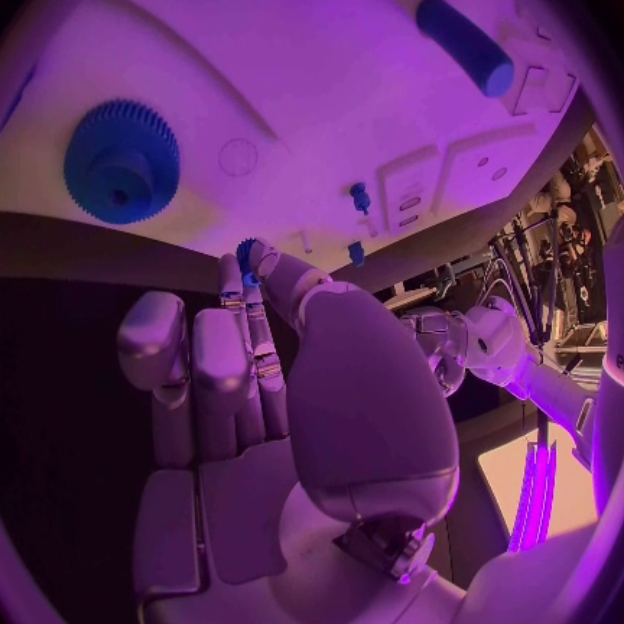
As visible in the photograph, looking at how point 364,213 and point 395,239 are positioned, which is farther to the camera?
point 395,239

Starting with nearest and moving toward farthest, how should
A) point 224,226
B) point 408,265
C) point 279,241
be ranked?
point 224,226
point 279,241
point 408,265

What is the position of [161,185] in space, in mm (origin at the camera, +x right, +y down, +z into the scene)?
(-73, -51, 70)

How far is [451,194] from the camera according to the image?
173mm

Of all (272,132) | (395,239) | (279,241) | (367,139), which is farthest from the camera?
(395,239)

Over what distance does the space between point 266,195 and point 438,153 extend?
0.140 meters

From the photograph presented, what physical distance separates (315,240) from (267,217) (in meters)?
0.075

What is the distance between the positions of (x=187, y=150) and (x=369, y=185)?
0.457ft

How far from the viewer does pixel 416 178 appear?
0.464ft

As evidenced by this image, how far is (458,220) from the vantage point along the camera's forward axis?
0.881ft

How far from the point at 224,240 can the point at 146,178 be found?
3.97 inches

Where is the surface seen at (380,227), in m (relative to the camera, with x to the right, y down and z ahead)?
(0.087, -0.086, 0.231)

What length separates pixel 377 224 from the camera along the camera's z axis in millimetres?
222

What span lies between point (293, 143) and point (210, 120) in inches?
1.88

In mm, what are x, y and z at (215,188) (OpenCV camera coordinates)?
(-61, -65, 106)

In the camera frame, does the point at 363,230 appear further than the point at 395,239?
No

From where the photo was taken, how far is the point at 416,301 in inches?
58.43

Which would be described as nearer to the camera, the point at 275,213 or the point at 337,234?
the point at 275,213

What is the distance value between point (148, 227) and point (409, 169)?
0.203 meters

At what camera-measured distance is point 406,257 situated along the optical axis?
394 mm

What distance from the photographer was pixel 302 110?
0.079 meters

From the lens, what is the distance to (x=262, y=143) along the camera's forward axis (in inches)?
3.60

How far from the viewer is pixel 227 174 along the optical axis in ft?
0.330
